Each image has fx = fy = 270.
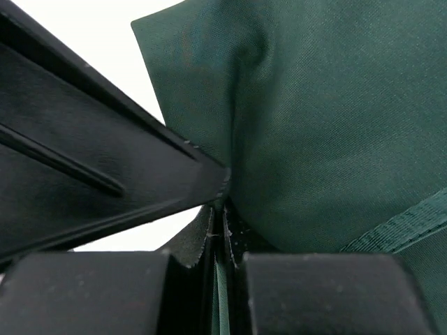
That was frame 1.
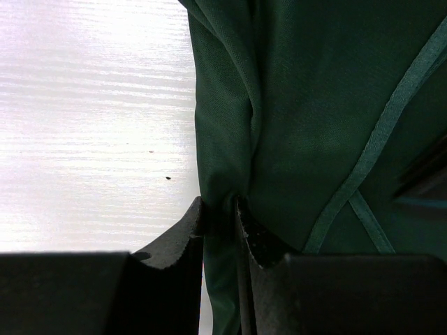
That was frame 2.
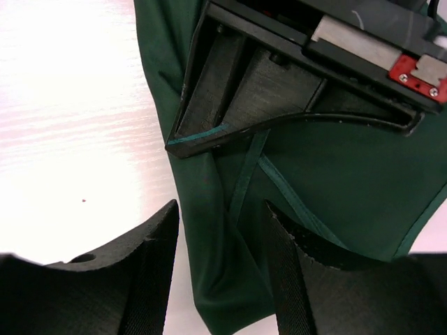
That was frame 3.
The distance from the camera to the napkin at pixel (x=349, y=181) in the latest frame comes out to 206 mm.
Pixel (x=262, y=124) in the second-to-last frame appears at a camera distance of 139 mm.
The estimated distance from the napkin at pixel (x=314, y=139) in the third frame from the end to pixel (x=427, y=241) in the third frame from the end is 56 mm.
